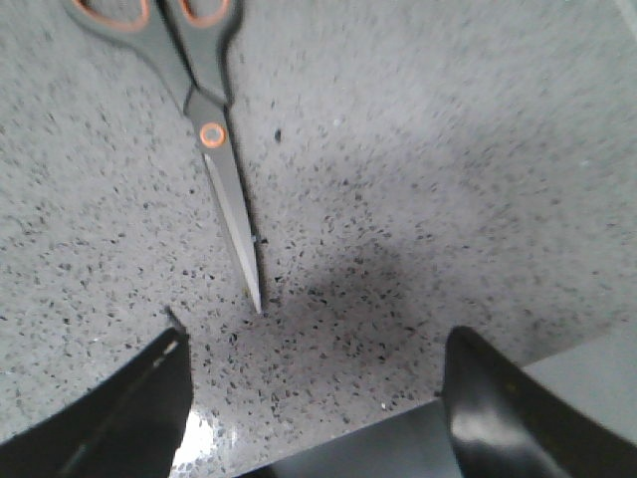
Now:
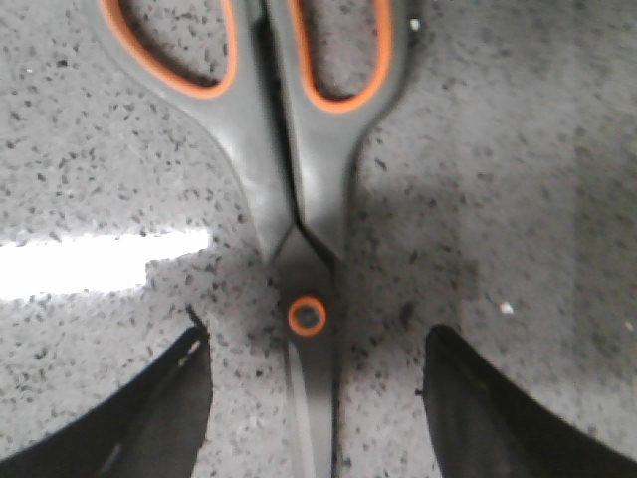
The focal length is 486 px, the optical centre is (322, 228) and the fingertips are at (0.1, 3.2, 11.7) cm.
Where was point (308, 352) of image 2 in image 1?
[218, 160]
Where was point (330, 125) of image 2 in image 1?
[203, 33]
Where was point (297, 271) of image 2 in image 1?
[200, 112]
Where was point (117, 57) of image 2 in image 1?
[77, 16]
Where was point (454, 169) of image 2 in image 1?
[282, 54]
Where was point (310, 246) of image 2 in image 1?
[205, 97]
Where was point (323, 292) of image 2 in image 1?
[220, 122]
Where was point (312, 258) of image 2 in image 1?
[208, 104]
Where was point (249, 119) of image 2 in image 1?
[158, 38]
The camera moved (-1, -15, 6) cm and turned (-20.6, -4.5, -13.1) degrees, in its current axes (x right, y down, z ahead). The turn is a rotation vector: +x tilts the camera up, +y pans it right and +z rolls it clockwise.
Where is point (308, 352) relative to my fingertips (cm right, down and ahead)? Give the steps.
Match in image 1: (218, 160)
Lens distortion: small
With the camera's turn undone = (218, 160) rotated by (20.6, 4.5, 13.1) degrees = (288, -54)
Shift in y = -54 − 352 = -406 px
Pixels from centre = -54 − 228 = -282 px
Depth = (focal length × move down − pixels from centre × move ahead) ÷ shift = (486 × (-15) − (-282) × 6) ÷ (-406) = (-7290 − (-1692)) ÷ (-406) = -5598 ÷ (-406) = 13.8 cm
Right of the camera = (x − centre x) × depth ÷ focal length = (308 − 322) × 13.8 ÷ 486 = -0.4 cm
Down from the camera = (y − centre y) × depth ÷ focal length = (352 − 228) × 13.8 ÷ 486 = 3.5 cm
Offset = (right, down, depth) − fingertips = (-0.4, 3.5, 13.8) − (0.1, 3.2, 11.7) = (-0.5, 0.3, 2.1) cm
Between the fingers? no
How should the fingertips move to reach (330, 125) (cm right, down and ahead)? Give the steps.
Match in image 1: (203, 33)
Lens distortion: small
With the camera's turn undone = (203, 33) rotated by (20.6, 4.5, 13.1) degrees = (299, -236)
Shift in y = -236 − 125 = -361 px
Pixels from centre = -236 − 228 = -464 px
Depth = (focal length × move down − pixels from centre × move ahead) ÷ shift = (486 × (-15) − (-464) × 6) ÷ (-361) = (-7290 − (-2784)) ÷ (-361) = -4506 ÷ (-361) = 12.5 cm
Right of the camera = (x − centre x) × depth ÷ focal length = (330 − 322) × 12.5 ÷ 486 = 0.2 cm
Down from the camera = (y − centre y) × depth ÷ focal length = (125 − 228) × 12.5 ÷ 486 = -2.6 cm
Offset = (right, down, depth) − fingertips = (0.2, -2.6, 12.5) − (0.1, 3.2, 11.7) = (0.1, -5.8, 0.8) cm
Between the fingers? no
